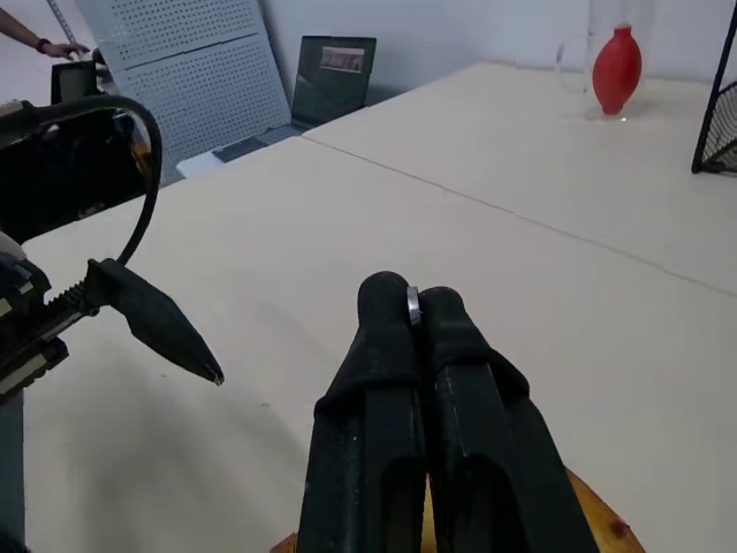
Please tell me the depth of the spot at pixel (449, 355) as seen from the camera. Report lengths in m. 0.071 metres
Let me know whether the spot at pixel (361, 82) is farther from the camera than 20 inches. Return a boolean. True
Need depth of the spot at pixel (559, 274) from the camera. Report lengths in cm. 31.7 centimetres
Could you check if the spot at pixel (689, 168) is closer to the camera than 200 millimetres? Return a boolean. False
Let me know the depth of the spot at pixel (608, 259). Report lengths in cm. 32.1 centimetres
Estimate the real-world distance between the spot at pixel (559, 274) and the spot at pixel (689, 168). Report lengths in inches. 8.1 inches
